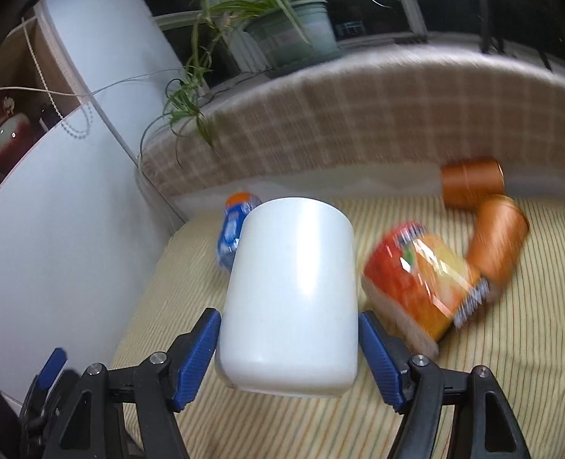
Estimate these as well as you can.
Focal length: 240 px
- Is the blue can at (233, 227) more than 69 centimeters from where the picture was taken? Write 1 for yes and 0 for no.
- 0
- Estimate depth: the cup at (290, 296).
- 9.0 centimeters
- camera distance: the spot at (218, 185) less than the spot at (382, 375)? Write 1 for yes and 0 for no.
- 0
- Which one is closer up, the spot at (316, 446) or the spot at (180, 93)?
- the spot at (316, 446)
